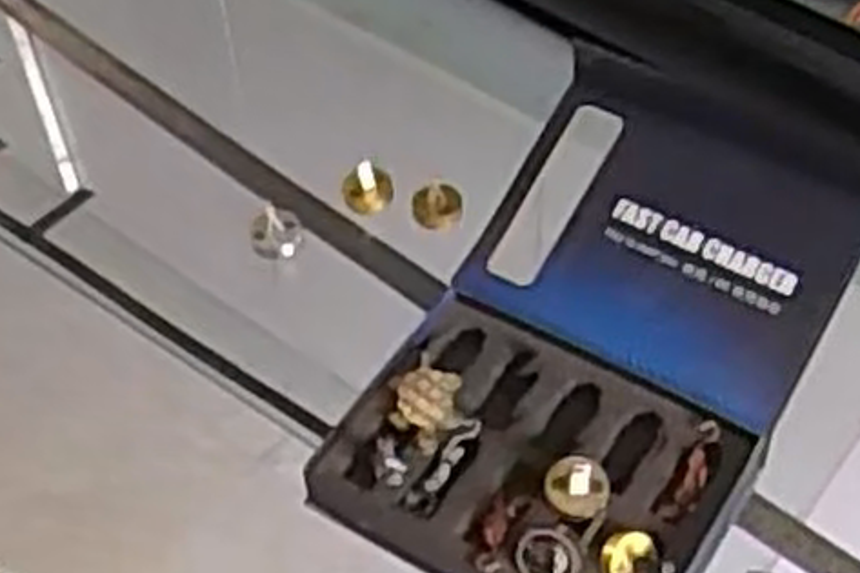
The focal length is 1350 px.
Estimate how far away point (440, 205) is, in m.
1.026
